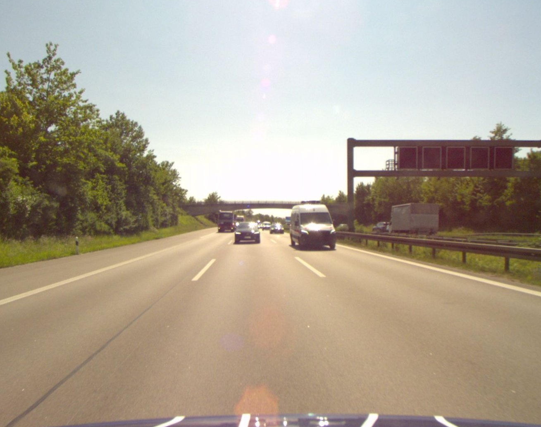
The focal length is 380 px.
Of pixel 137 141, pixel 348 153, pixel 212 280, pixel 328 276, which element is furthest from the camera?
pixel 137 141

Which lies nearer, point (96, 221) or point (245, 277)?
point (245, 277)

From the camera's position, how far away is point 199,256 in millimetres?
18340

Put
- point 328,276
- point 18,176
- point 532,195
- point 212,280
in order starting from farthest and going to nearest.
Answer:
1. point 532,195
2. point 18,176
3. point 328,276
4. point 212,280

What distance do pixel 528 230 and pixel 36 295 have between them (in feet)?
155

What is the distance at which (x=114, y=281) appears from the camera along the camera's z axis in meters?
10.9

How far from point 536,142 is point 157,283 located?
33.4 metres

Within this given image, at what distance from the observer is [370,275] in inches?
466

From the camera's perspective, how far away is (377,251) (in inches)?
758

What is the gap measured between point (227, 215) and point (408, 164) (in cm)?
3434

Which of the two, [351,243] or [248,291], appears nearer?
[248,291]

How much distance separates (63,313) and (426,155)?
30.2m

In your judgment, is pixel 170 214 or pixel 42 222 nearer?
pixel 42 222

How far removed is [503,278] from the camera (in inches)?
432

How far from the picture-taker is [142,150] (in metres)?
48.9

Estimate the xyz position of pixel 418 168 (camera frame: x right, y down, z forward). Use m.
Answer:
(11.69, -3.59, 31.31)

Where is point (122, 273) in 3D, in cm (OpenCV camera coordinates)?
(-522, 210, 1268)

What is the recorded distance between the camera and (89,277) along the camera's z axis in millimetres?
11686

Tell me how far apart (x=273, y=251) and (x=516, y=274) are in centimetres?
1201

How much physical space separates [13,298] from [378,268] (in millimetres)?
10987

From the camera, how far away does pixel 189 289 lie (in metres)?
9.43

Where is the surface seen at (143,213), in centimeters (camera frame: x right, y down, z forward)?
(-1724, 6, 4928)

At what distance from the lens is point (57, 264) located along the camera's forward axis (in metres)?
16.0
